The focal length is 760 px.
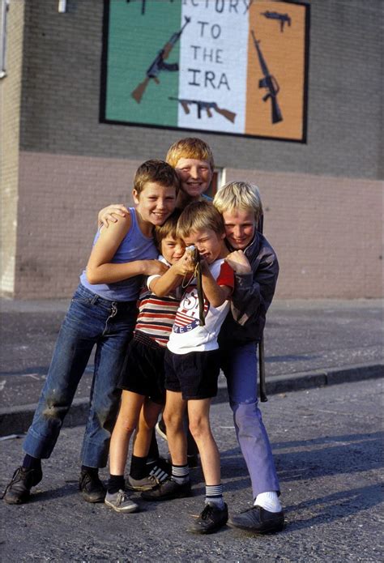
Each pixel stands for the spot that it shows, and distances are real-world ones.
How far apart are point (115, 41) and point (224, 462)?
10855 millimetres

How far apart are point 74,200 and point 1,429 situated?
28.4 feet

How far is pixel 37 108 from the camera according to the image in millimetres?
13562

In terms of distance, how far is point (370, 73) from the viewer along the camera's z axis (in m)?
17.1

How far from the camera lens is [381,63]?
17297mm

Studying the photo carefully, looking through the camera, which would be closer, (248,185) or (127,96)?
(248,185)

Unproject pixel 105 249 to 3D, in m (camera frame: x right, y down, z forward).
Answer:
(-0.45, -0.17, 3.94)

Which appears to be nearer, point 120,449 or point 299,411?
point 120,449

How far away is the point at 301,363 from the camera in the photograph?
841 centimetres

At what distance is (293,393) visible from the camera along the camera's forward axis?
24.7 ft

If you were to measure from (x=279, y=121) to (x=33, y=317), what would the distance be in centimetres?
728

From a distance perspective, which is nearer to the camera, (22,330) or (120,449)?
(120,449)

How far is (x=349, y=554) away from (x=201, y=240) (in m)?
1.63

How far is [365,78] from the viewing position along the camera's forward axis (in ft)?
56.0

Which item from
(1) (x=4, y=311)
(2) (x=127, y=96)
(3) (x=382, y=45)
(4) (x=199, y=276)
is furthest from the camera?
(3) (x=382, y=45)

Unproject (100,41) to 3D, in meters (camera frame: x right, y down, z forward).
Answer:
(-1.69, -4.42, 14.01)

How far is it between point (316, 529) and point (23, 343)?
19.2 ft

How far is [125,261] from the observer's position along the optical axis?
4.03m

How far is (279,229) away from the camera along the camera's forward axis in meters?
16.0

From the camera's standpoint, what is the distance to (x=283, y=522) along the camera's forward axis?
3.82m

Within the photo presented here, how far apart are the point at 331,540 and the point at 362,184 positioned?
14341mm

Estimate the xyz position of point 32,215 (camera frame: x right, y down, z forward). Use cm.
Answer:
(-285, -119, 1363)

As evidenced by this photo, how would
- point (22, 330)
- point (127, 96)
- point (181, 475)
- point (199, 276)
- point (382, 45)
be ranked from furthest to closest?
1. point (382, 45)
2. point (127, 96)
3. point (22, 330)
4. point (181, 475)
5. point (199, 276)
